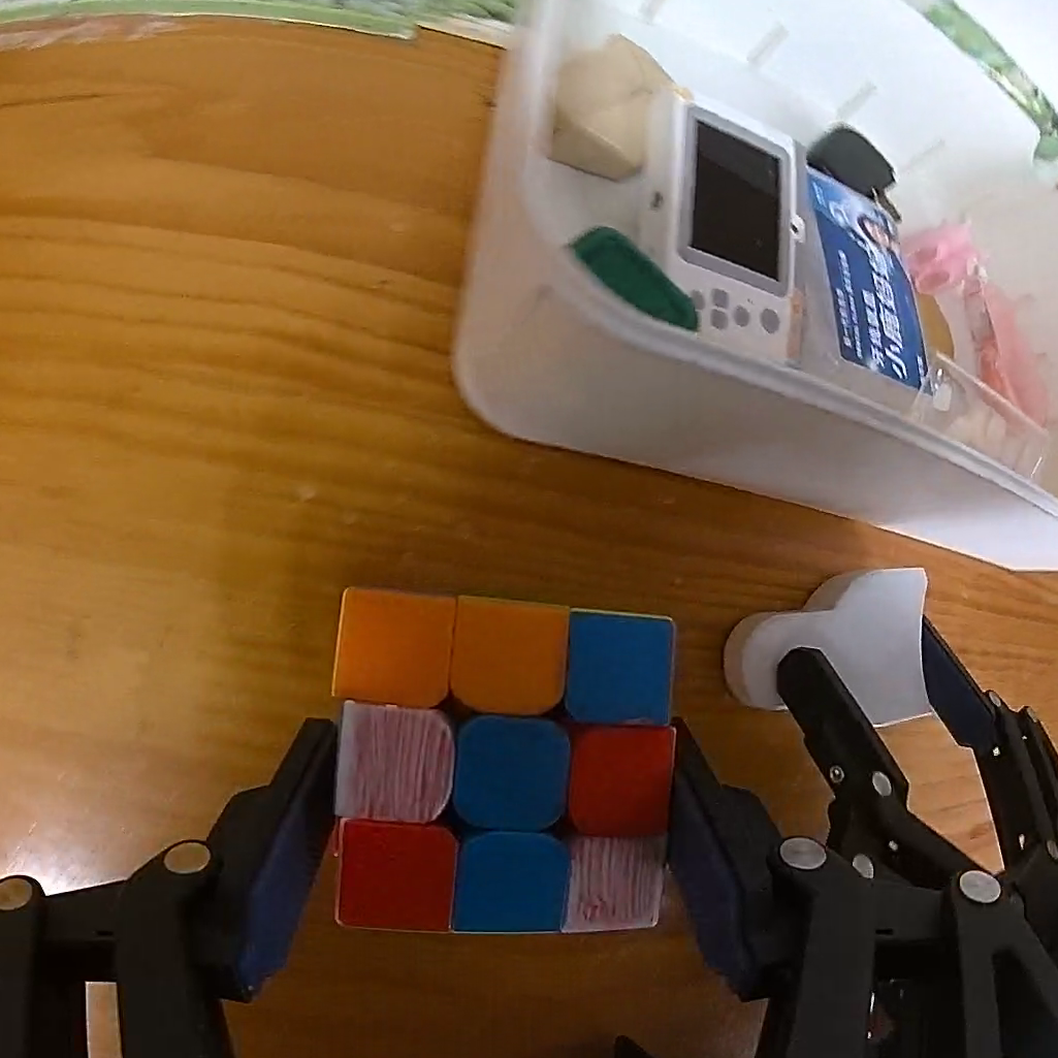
- How much distance lies between the beige block near (607, 107) and the wooden table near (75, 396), point to point (centimeters)? Round it.
= 18
- Tell which is farther away: the wooden table or the puzzle cube.
= wooden table
- Estimate the camera's range to the beige block. In centimeters, please. Round it.
= 16
